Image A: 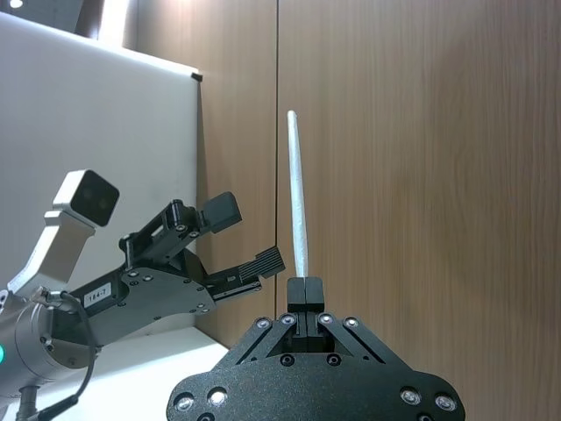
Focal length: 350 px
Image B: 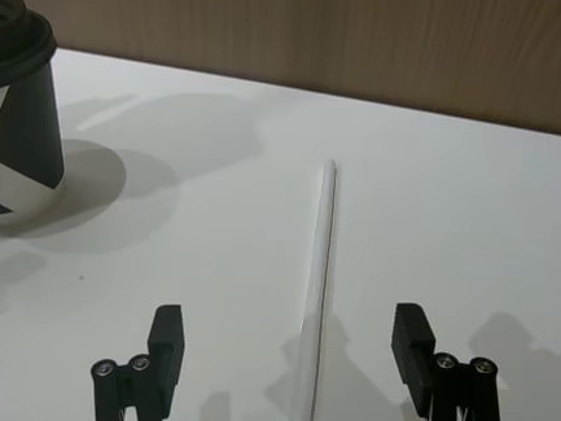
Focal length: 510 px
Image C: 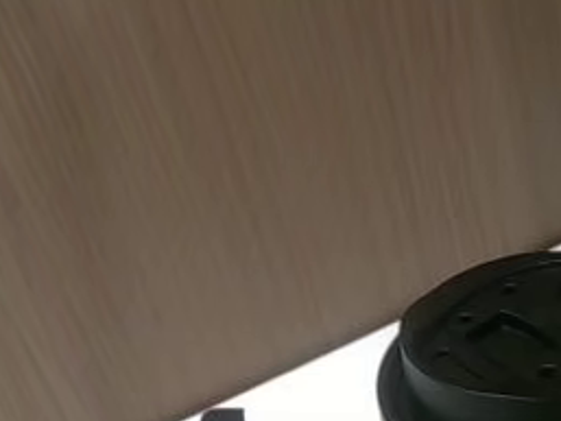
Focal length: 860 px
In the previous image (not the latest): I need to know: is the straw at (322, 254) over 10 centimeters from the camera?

yes

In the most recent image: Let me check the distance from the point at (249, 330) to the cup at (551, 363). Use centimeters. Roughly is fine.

22 centimeters

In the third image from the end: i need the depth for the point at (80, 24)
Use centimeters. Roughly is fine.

204 centimeters

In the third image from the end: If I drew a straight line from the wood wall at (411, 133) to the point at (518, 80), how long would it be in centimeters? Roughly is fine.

12 centimeters

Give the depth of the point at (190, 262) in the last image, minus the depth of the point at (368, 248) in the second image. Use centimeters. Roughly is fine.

9 centimeters

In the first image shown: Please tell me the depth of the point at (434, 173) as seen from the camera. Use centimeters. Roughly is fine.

39 centimeters

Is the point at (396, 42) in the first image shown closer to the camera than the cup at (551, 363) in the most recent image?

no

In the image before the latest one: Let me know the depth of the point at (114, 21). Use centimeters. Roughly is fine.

41 centimeters

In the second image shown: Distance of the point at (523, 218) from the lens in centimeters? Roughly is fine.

31 centimeters

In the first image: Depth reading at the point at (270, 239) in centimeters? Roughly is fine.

64 centimeters

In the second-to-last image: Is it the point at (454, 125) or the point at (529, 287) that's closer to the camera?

the point at (529, 287)

